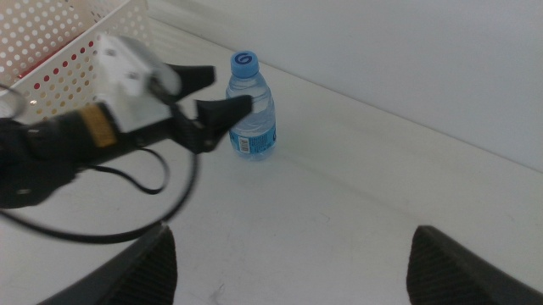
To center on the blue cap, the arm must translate left.
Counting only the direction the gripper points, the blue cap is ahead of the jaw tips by 36 centimetres.
